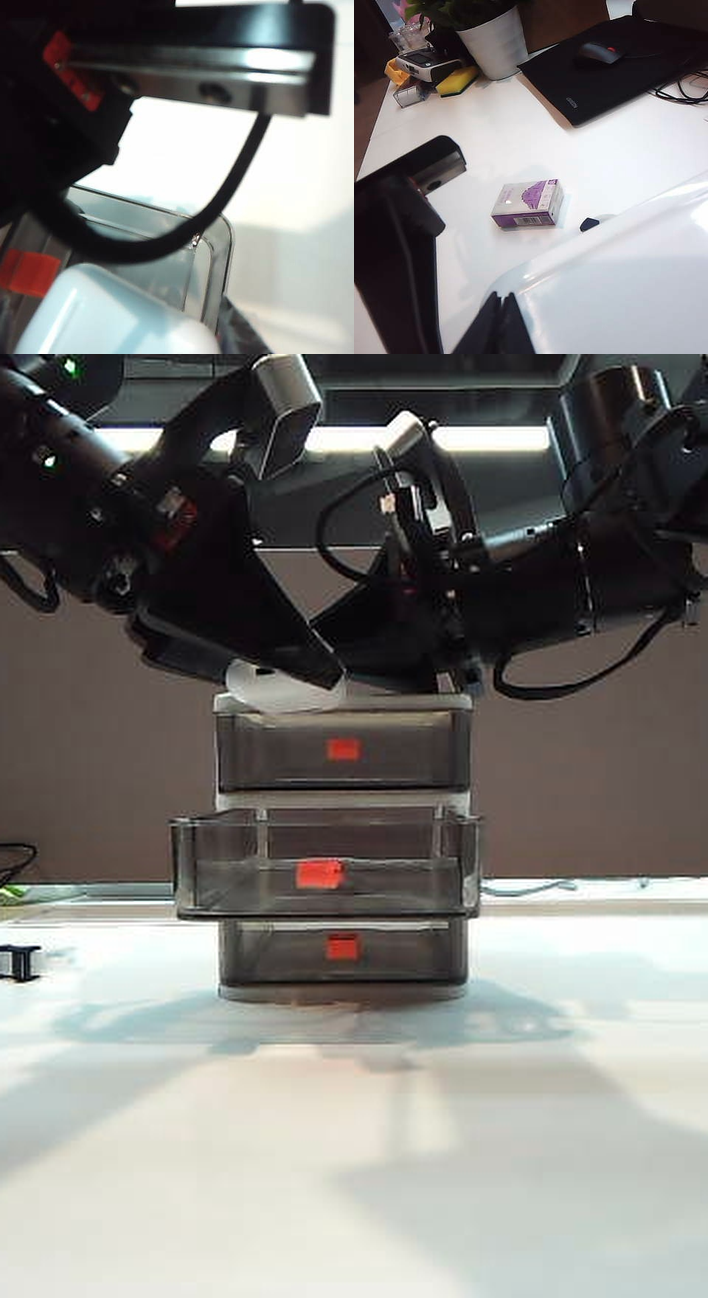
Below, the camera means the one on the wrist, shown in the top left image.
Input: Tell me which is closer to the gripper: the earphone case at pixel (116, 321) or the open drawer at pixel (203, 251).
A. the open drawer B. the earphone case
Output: B
